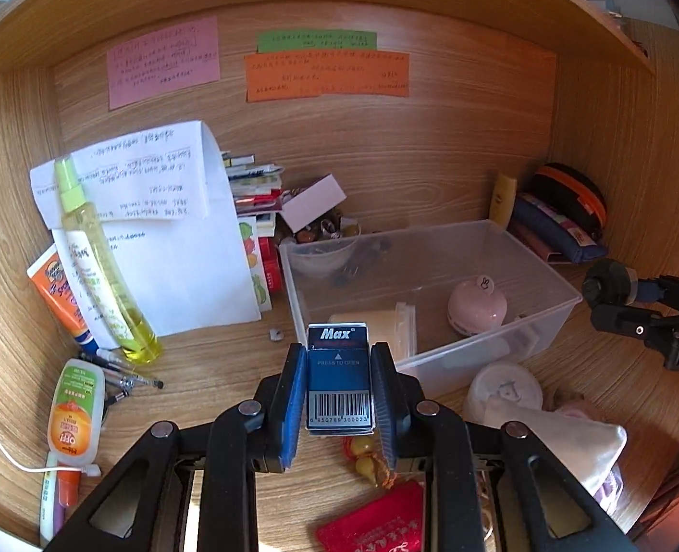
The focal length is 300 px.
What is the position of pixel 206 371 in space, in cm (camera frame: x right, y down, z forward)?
(-12.7, 9.1, 25.3)

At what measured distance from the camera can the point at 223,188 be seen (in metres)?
0.217

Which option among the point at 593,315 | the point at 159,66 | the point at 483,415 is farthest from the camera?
the point at 159,66

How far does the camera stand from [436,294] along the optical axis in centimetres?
33.4

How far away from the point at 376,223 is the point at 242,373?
288mm

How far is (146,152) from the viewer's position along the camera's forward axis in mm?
158

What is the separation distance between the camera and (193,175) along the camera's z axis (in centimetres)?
16.8

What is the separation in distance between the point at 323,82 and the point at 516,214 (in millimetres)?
360

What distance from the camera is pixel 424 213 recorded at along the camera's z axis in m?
0.449

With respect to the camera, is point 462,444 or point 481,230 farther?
point 481,230

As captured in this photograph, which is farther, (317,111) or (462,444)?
(317,111)

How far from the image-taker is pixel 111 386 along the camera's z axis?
21.8cm

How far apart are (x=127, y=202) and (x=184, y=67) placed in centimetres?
19.5

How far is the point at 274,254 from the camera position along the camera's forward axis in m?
0.304

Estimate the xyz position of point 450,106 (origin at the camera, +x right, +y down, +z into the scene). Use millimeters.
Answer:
(161, -247, 356)

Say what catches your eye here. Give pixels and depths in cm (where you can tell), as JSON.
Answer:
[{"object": "red pouch", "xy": [378, 544]}, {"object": "clear plastic bin", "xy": [523, 323]}, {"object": "blue Max staple box", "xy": [339, 381], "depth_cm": 10.9}, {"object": "yellow spray bottle", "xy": [100, 275], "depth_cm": 19.0}, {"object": "pink round case", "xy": [477, 306], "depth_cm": 26.1}, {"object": "pale lidded jar", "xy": [378, 323], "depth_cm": 21.0}]

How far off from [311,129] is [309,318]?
0.751 feet

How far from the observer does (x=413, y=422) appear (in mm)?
73
